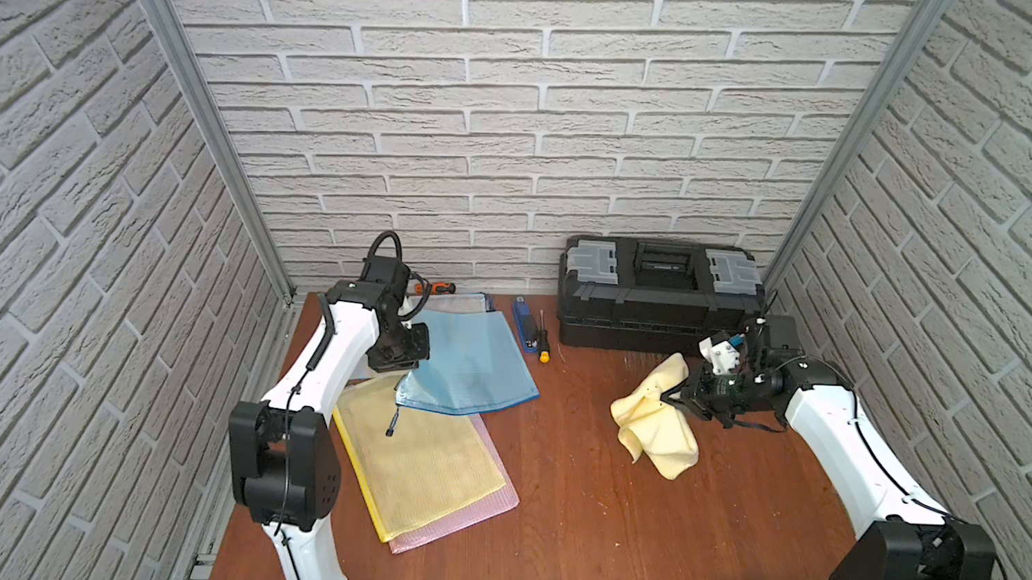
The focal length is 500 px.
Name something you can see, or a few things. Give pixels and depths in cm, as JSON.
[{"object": "black plastic toolbox", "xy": [624, 293], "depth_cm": 99.6}, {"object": "pink document bag", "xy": [504, 500], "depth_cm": 89.5}]
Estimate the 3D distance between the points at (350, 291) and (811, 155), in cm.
93.1
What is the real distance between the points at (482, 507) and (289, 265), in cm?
75.8
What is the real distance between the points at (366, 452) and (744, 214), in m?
0.947
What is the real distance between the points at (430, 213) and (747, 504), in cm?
86.0
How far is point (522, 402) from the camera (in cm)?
103.3
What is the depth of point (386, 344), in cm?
75.1
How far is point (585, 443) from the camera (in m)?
0.971
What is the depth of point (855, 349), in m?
0.948
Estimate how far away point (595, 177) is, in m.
1.034
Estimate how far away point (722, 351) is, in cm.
79.2
